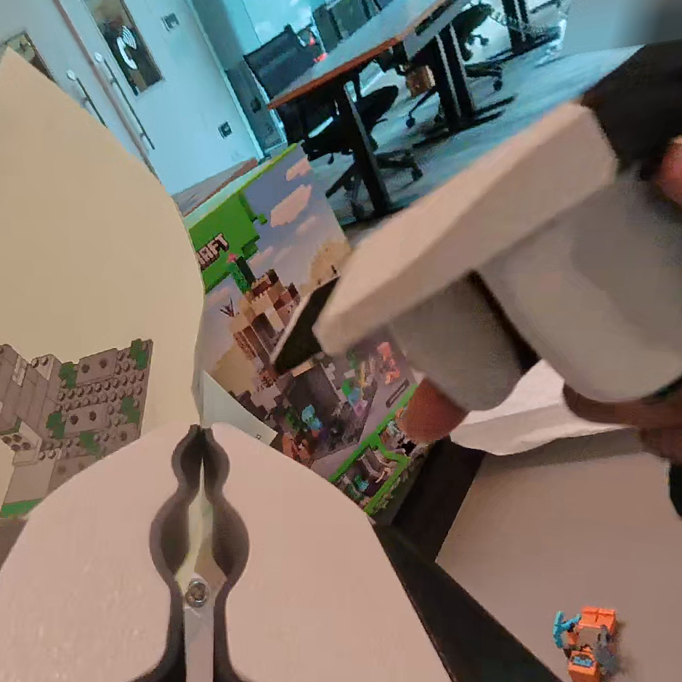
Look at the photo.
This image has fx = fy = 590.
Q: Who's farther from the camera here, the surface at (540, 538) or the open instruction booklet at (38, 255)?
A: the surface at (540, 538)
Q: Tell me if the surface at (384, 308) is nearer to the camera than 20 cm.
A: yep
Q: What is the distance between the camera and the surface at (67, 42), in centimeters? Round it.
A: 498 cm
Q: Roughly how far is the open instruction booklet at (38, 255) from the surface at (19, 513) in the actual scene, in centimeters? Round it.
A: 10 cm
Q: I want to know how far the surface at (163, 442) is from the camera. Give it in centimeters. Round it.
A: 11 cm
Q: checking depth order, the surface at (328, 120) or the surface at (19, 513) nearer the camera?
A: the surface at (19, 513)
